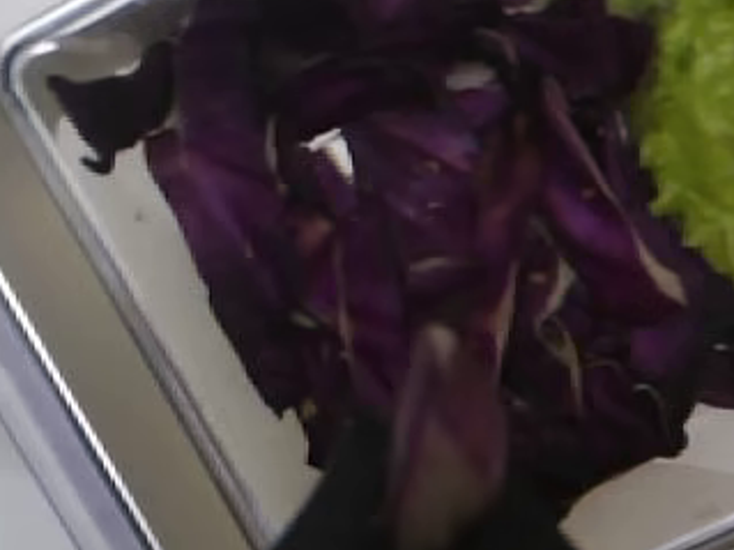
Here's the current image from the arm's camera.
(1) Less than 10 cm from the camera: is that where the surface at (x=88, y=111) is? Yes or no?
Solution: no
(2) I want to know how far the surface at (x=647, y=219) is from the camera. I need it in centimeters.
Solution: Roughly 21.3 cm from the viewpoint.
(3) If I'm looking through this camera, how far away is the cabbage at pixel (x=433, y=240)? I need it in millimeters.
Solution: Maybe 214 mm.
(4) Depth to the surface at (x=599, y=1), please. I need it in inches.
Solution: It's roughly 8.0 in from the lens.
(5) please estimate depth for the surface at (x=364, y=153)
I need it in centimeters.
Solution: The camera is 22.1 cm from the surface at (x=364, y=153).
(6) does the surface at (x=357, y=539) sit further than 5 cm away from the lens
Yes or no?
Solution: yes
